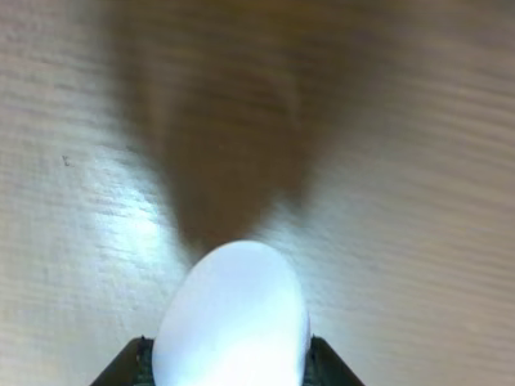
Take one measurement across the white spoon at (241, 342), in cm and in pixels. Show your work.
Real size ~ 3.1 cm
Endpoints: (155, 342), (308, 342)
Size in pixels = 308 - 155 = 153 px
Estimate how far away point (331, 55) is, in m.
0.099
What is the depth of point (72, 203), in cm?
11.8
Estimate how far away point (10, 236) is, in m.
0.123
